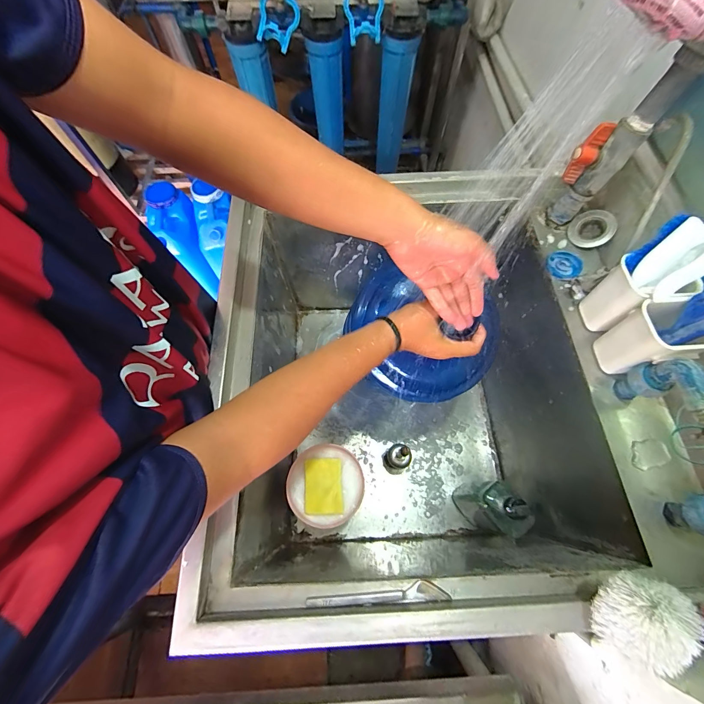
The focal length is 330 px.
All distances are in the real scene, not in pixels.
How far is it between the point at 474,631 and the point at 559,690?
0.265 metres

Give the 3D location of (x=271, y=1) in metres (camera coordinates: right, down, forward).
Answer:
(-0.228, -0.994, 0.921)

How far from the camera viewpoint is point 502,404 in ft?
2.538

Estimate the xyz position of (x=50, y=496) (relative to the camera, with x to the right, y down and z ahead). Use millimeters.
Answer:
(-148, 71, 160)

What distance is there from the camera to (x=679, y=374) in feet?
1.260

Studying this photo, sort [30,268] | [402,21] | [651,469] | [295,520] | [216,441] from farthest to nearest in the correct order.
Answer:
1. [402,21]
2. [295,520]
3. [651,469]
4. [216,441]
5. [30,268]

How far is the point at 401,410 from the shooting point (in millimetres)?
848

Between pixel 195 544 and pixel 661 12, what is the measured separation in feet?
1.842

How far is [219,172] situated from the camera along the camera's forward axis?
30.3 cm

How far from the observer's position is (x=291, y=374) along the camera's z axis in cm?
37.4

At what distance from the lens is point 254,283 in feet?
1.866

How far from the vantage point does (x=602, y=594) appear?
1.074ft

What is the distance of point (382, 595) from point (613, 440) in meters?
0.374

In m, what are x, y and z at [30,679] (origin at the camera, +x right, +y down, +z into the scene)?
(-0.139, 0.141, 0.140)

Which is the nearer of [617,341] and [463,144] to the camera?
[617,341]

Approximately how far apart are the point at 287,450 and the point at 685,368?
466 millimetres

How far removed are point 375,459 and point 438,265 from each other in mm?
560

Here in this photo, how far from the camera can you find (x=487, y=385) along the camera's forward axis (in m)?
0.820

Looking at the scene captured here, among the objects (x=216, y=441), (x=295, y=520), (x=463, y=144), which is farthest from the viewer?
(x=463, y=144)

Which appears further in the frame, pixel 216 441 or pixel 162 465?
pixel 216 441

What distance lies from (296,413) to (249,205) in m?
0.439

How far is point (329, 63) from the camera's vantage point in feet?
3.379
